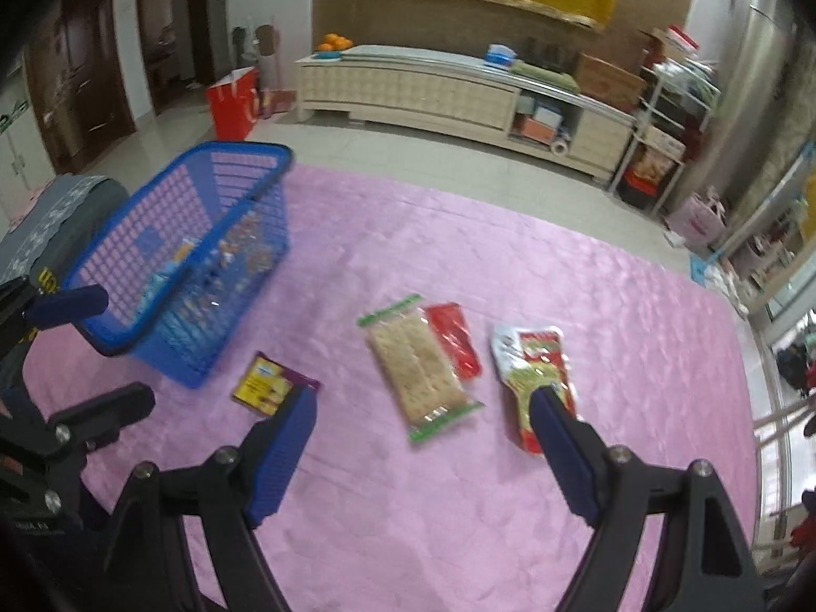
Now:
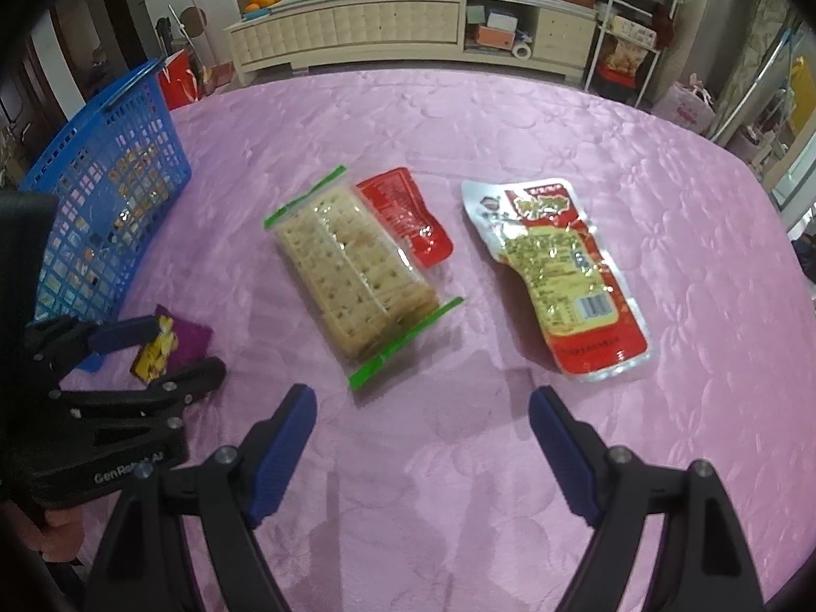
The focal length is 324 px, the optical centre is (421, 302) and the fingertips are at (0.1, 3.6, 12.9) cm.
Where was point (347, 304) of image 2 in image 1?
[416, 394]
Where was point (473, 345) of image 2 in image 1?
[482, 429]
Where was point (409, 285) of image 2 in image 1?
[454, 391]
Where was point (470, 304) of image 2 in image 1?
[484, 404]
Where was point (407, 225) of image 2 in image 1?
[455, 348]
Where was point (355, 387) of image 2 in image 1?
[412, 441]
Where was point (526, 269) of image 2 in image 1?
[519, 389]
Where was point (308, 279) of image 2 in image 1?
[392, 373]
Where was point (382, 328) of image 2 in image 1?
[435, 412]
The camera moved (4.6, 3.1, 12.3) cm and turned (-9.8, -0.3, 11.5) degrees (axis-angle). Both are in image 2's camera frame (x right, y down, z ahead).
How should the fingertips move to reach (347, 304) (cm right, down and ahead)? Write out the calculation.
Match in image 1: (416, 394)
Lens distortion: small
Without the rotation = (416, 394) rotated by (9.8, 0.3, -11.5) degrees = (430, 336)
Disparity in x = 430 - 347 = 83 px
Pixels from centre = 430 - 421 = 9 px
Depth = (focal length · move right - pixels from centre · move ahead) / disparity = (324 · 4.6 - 9 · 12.3) / 83 = (1490.4 - 110.7) / 83 = 1379.7 / 83 = 16.6 cm
Right of the camera = (x - centre x) · depth / focal length = (347 - 421) · 16.6 / 324 = -3.8 cm
Down from the camera = (y - centre y) · depth / focal length = (304 - 302) · 16.6 / 324 = 0.1 cm
Offset = (right, down, depth) - fingertips = (-3.8, 0.1, 16.6) - (0.1, 3.6, 12.9) = (-3.9, -3.5, 3.7) cm
Would closing now pinch that exact spot? no
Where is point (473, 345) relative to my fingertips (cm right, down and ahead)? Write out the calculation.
Match in image 1: (482, 429)
Lens distortion: too large to triangulate
Depth ≈ 16.4 cm
Right of the camera = (x - centre x) · depth / focal length = (473 - 421) · 16.4 / 324 = 2.6 cm
Down from the camera = (y - centre y) · depth / focal length = (345 - 302) · 16.4 / 324 = 2.2 cm
Offset = (right, down, depth) - fingertips = (2.6, 2.2, 16.4) - (0.1, 3.6, 12.9) = (2.5, -1.4, 3.5) cm
Would closing now pinch that exact spot? no
